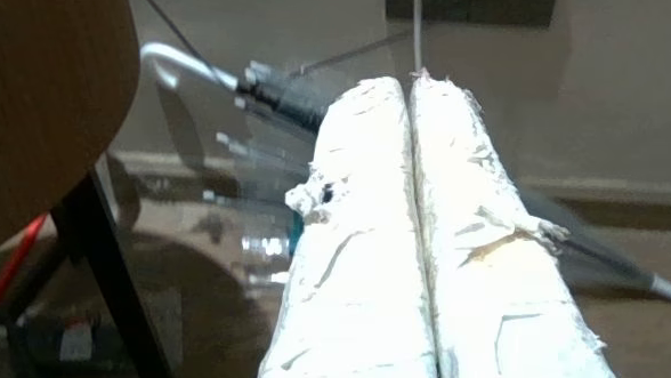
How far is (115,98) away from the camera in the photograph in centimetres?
48.1

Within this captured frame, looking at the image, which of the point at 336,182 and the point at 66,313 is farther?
the point at 66,313

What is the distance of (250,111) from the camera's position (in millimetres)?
858

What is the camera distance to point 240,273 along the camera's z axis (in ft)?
3.12

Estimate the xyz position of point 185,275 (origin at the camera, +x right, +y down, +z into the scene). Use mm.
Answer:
(-192, 111, 950)

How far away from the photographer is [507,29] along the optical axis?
0.76 meters

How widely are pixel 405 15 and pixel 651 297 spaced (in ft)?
1.46

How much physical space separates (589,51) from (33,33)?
58.1cm

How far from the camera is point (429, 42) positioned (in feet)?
2.57

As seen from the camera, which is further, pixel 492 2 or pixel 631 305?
pixel 631 305

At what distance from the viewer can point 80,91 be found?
1.433ft

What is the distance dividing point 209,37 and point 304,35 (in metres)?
0.11

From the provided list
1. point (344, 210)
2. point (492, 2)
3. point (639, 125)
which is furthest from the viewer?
point (639, 125)

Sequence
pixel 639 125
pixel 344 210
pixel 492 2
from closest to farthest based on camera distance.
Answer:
1. pixel 344 210
2. pixel 492 2
3. pixel 639 125

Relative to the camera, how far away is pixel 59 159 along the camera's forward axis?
440 mm

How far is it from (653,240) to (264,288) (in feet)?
1.64

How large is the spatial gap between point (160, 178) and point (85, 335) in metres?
0.24

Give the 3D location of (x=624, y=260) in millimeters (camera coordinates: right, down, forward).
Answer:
(341, 85, 866)

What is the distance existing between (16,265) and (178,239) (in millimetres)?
202

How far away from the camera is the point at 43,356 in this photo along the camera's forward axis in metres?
0.86

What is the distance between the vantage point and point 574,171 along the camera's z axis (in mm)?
920

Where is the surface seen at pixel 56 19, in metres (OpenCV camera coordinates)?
(-0.153, -0.092, 0.398)

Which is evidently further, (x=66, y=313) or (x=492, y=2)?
(x=66, y=313)
